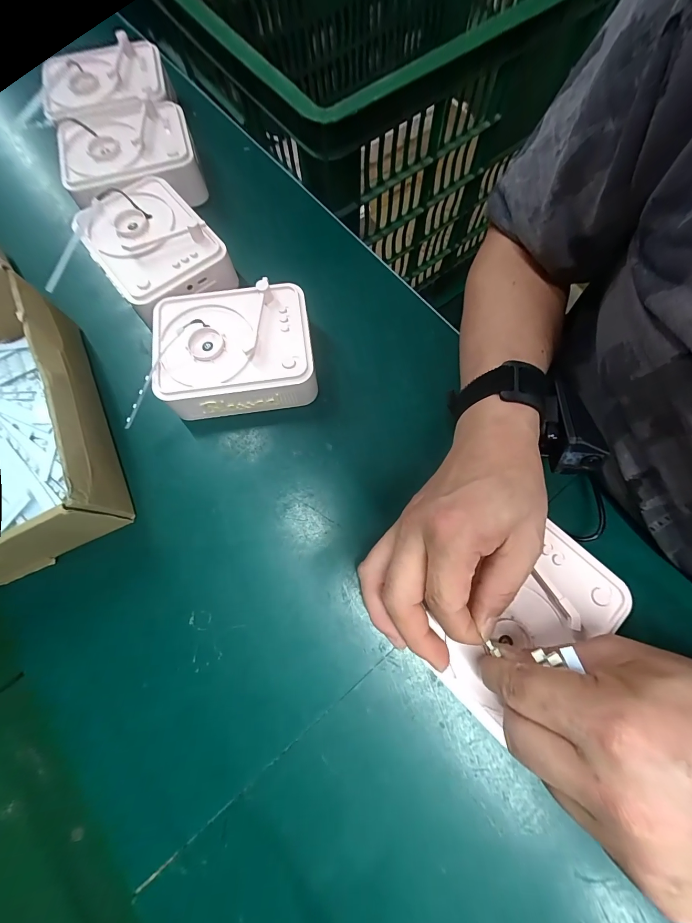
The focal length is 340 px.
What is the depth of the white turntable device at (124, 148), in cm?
35.3
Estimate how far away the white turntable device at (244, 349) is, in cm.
29.3
